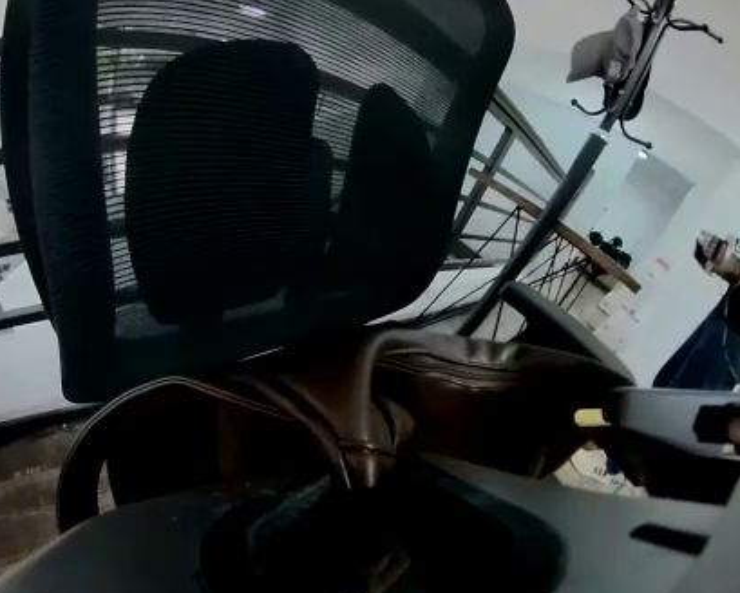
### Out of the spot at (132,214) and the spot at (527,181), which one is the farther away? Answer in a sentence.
The more distant is the spot at (527,181).

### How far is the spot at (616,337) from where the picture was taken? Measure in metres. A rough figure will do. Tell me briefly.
2.00 metres.

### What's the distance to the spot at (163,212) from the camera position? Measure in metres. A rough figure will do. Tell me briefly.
Depth: 0.15 metres.

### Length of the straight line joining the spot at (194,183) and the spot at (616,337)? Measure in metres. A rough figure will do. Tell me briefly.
Straight line: 3.04 metres.

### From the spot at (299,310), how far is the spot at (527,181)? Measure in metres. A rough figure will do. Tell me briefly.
Looks like 1.57 metres.

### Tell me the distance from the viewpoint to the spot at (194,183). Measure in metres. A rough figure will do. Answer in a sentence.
The spot at (194,183) sits about 0.16 metres away.

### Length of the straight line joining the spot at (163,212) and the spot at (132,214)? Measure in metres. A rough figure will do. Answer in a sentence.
The distance is about 0.02 metres.

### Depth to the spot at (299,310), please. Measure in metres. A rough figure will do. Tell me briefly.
Depth: 0.28 metres.

